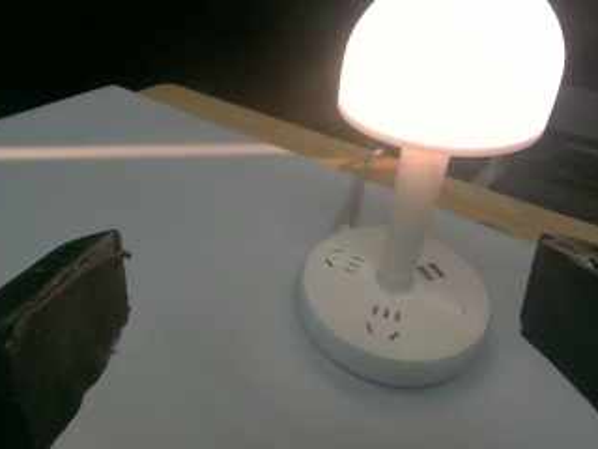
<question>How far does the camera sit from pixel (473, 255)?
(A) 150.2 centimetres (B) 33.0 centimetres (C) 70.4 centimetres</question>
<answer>(B) 33.0 centimetres</answer>
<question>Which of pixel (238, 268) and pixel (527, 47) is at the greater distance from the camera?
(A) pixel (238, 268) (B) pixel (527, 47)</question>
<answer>(A) pixel (238, 268)</answer>
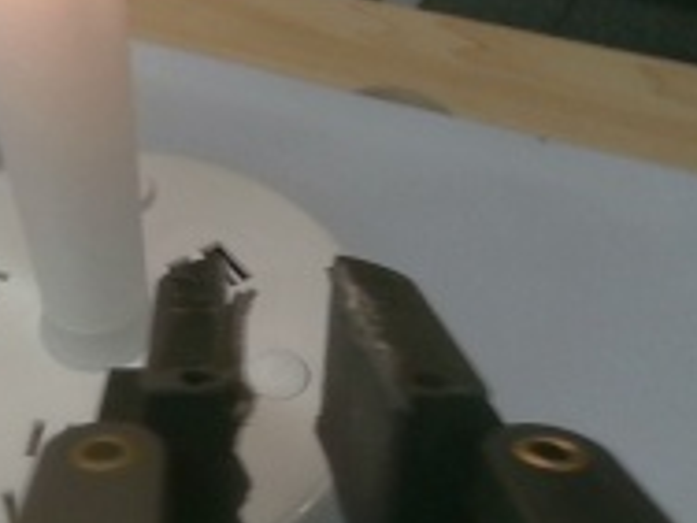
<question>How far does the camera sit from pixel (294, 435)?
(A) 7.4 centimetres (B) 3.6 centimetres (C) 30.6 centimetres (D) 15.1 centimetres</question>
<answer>(D) 15.1 centimetres</answer>
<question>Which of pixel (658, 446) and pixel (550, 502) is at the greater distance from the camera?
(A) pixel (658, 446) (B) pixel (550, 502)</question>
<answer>(A) pixel (658, 446)</answer>
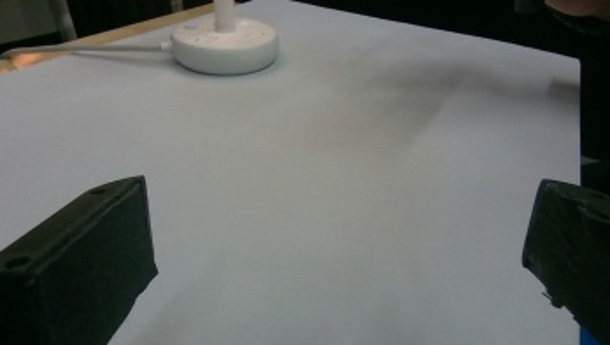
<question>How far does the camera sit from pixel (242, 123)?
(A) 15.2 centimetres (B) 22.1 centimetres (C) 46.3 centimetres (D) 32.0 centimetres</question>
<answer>(D) 32.0 centimetres</answer>
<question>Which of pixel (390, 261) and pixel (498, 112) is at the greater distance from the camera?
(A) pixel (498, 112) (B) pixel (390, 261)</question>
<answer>(A) pixel (498, 112)</answer>
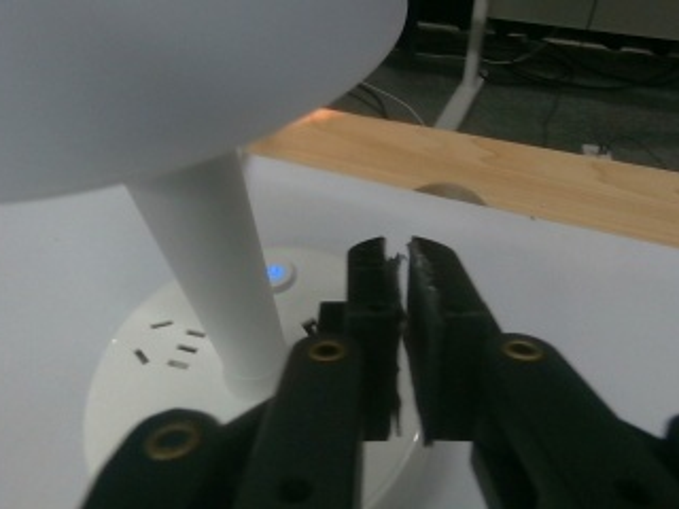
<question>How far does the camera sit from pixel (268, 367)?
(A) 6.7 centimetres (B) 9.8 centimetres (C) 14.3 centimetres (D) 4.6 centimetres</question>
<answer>(C) 14.3 centimetres</answer>
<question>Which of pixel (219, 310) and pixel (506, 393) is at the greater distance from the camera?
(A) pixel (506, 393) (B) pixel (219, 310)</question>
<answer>(B) pixel (219, 310)</answer>
